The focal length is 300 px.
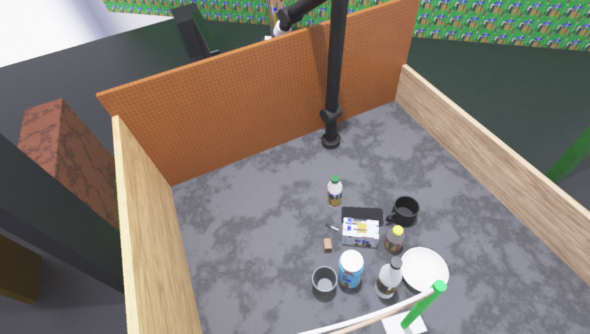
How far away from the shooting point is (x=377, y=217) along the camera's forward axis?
1121mm

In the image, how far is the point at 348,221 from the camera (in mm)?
1048

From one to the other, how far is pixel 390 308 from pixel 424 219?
537 millimetres

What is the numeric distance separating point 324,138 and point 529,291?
2.896 feet

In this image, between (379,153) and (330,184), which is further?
(379,153)

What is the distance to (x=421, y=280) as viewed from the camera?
97.5 cm

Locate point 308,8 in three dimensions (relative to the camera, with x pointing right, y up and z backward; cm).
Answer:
(4.4, 50.8, -97.8)

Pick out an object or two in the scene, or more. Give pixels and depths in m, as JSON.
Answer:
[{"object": "mug", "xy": [405, 209], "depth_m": 1.136}, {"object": "phone", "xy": [362, 213], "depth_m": 1.135}, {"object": "cup", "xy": [324, 280], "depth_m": 1.004}, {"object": "jar", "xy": [351, 268], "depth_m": 0.874}]

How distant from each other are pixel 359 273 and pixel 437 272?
28.8 centimetres

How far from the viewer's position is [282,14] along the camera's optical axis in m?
1.09

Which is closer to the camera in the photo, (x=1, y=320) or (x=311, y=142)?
(x=311, y=142)

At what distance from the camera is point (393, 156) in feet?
4.26

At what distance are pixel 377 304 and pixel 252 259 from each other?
1.439 feet

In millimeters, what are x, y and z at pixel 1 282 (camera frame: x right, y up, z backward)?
(-1744, -683, -1808)

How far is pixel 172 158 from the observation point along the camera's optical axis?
120.1 cm

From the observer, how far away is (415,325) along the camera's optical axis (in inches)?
35.03

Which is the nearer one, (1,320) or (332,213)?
(332,213)

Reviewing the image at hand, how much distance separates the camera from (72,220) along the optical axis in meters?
1.46
